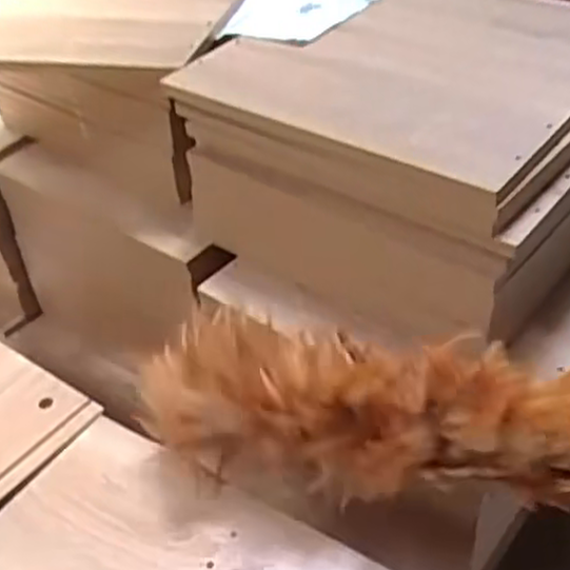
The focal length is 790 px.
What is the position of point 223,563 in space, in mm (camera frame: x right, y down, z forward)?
(-50, 229, 658)

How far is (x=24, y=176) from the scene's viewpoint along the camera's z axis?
114.0 centimetres

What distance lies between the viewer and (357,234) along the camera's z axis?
2.649 ft

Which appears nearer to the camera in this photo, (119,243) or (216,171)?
(216,171)

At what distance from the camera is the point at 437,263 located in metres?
0.75

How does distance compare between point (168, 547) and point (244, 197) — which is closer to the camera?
point (168, 547)

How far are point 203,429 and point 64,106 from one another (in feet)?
2.11

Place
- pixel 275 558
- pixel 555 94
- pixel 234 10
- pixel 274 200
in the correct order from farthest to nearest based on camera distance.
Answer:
1. pixel 234 10
2. pixel 274 200
3. pixel 555 94
4. pixel 275 558

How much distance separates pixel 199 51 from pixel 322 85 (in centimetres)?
18.1

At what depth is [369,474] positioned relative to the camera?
1.957ft

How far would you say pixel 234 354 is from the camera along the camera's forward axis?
2.108ft

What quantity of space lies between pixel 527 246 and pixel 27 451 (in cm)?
50.7

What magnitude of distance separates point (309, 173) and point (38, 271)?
66.2 centimetres

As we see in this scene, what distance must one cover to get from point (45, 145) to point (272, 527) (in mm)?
777

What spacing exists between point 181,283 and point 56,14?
1.185 ft

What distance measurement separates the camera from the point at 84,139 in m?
1.15

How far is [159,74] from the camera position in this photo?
2.888 feet

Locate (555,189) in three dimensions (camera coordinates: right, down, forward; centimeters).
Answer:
(24.7, -8.7, 70.7)

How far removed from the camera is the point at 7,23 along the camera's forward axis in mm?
997

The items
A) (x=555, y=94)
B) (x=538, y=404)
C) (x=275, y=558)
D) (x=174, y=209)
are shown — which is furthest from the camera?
(x=174, y=209)

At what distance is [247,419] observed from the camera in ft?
2.07

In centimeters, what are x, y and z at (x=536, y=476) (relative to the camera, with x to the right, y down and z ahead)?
(18.2, 13.9, 56.6)

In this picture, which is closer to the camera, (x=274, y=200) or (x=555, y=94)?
(x=555, y=94)
